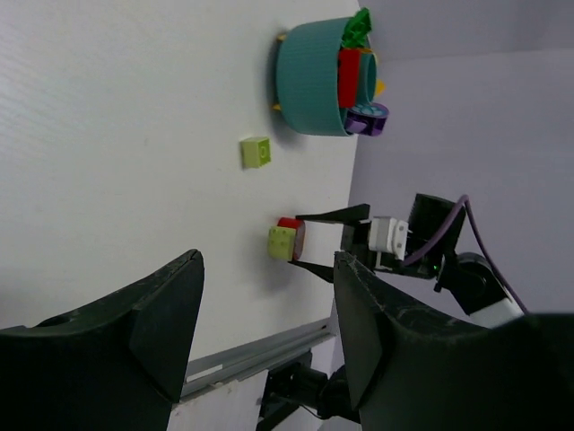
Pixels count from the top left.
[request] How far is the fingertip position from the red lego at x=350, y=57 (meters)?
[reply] 0.336 m.
